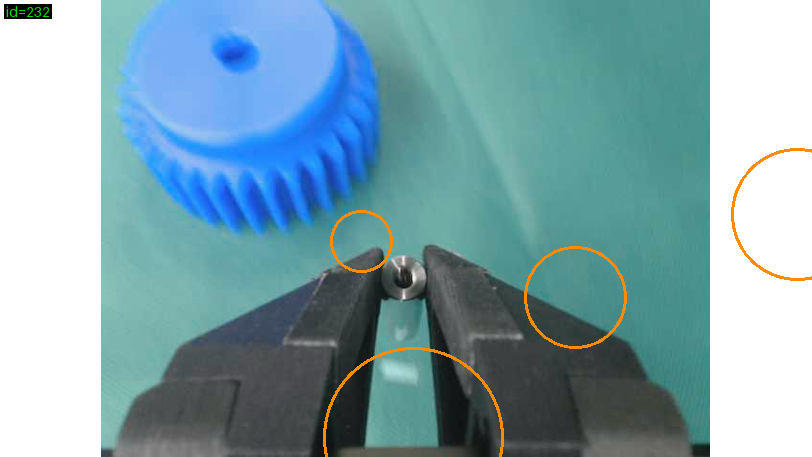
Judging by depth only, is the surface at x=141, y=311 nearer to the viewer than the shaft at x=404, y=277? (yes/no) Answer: No.
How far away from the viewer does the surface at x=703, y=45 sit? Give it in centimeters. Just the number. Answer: 25.1
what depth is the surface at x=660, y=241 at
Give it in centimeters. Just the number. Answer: 21.4
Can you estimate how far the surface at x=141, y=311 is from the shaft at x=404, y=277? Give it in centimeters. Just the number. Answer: 11.1
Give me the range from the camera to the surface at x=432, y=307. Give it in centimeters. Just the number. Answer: 13.8
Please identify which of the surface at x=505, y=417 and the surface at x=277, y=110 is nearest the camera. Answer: surface at x=505, y=417
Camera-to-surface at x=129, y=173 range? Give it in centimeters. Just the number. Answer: 23.3
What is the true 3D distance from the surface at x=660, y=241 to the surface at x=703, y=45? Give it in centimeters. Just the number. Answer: 9.4
